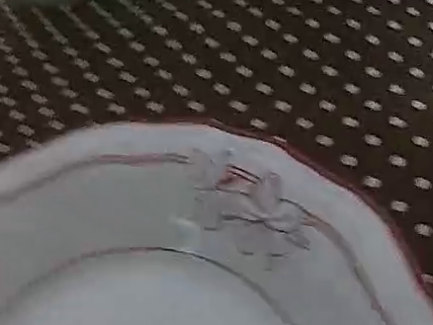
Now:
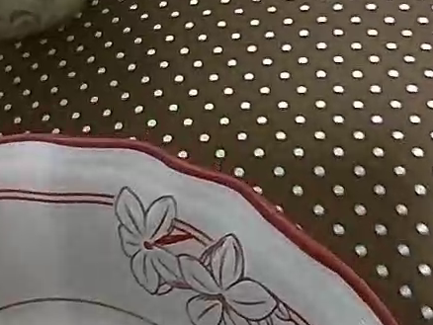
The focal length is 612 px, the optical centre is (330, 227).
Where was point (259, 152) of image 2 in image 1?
out of view
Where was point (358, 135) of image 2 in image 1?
out of view
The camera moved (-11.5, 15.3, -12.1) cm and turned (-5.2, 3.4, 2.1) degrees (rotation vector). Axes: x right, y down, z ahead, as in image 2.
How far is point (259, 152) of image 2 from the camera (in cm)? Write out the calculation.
In image 1: out of view, so can't triangulate
Depth ≈ 24.9 cm
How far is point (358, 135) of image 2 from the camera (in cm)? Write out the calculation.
In image 1: out of view, so can't triangulate
Depth ≈ 25.3 cm
